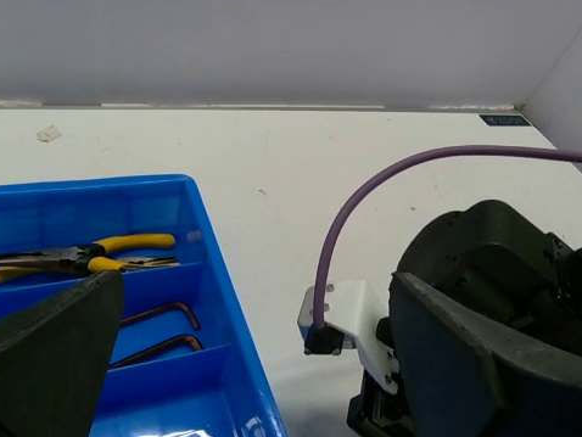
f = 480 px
[request] Which is the more distant of the spot at pixel [505, 141] and the spot at pixel [222, 410]? Answer in JSON.
[reply] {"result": "spot at pixel [505, 141]"}
[request] Camera-to-spot at pixel [151, 153] range (centimetres)? Answer in JSON.
[reply] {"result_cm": 58.7}
[request] distance camera the spot at pixel [22, 351]
Answer in centimetres. Answer in JSON.
[reply] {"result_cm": 8.9}
[request] Give an estimate of the distance between the spot at pixel [222, 410] and the spot at pixel [505, 141]. Answer in centimetres. Answer in JSON.
[reply] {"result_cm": 68.9}
